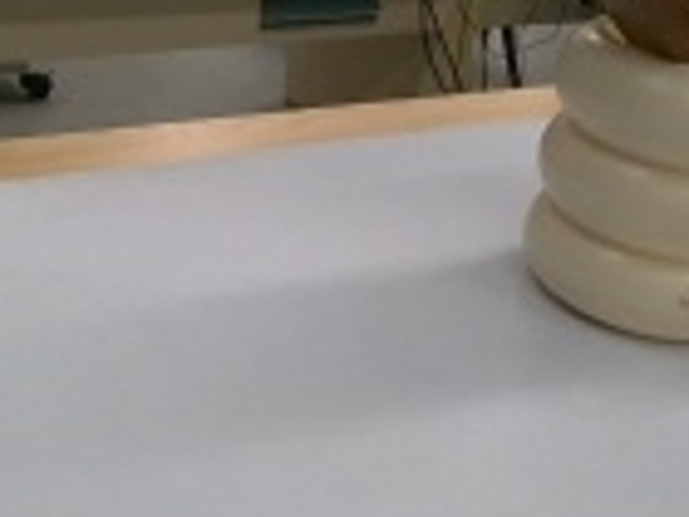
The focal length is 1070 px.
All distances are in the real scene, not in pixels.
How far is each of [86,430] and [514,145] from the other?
318 millimetres

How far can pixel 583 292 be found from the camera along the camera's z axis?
1.296ft

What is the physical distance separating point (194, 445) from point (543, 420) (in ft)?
0.369

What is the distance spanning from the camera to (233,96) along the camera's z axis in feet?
7.677

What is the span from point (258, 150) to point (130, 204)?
0.290ft

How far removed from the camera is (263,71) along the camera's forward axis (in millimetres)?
2461

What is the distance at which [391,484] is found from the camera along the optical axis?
0.307m

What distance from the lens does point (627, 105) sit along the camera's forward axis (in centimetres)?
36.3

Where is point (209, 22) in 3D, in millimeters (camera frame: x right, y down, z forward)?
(-208, -356, 1623)

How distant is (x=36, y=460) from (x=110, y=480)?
23 mm

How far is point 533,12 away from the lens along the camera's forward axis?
1.896 metres

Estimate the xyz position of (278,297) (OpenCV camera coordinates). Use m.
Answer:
(-0.025, 0.015, 0.397)

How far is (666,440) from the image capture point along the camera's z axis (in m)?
0.341

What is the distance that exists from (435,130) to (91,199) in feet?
0.651

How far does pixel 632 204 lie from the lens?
0.373m

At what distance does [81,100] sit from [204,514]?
2042 mm

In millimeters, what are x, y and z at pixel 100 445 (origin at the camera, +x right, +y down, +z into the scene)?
(-72, 55, 306)

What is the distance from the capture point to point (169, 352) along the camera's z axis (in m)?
0.355
